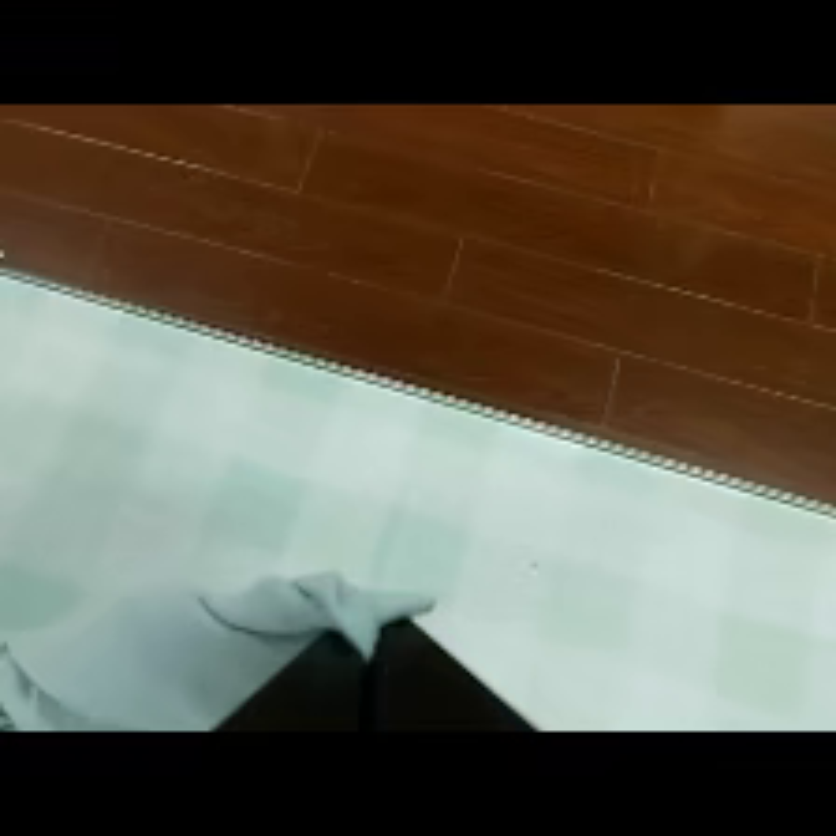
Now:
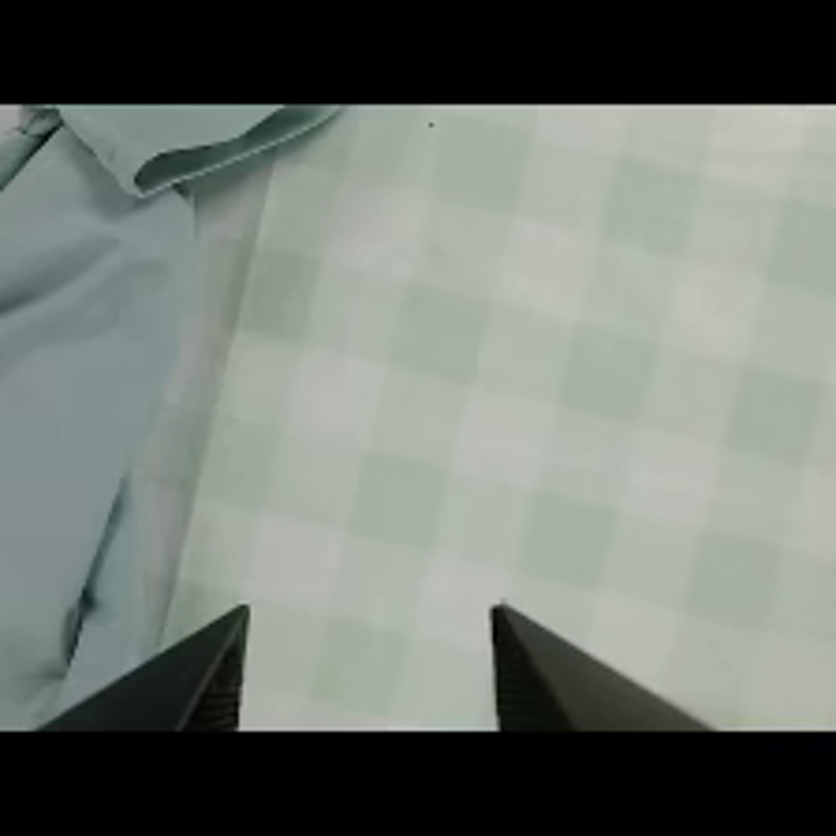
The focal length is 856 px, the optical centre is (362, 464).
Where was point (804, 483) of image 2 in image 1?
out of view
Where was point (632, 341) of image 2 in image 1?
out of view
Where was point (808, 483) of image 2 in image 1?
out of view
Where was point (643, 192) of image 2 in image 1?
[767, 636]
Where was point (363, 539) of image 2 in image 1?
out of view
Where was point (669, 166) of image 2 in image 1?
[792, 611]
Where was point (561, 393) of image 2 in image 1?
out of view
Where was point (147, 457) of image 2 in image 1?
out of view
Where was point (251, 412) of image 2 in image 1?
out of view
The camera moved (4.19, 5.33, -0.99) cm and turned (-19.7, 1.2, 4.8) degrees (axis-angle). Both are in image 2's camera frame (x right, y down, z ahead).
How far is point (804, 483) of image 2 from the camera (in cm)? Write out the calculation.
In image 1: out of view, so can't triangulate
Estimated depth ≈ 39.0 cm
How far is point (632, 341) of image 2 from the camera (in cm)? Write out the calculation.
In image 1: out of view, so can't triangulate
Estimated depth ≈ 38.9 cm
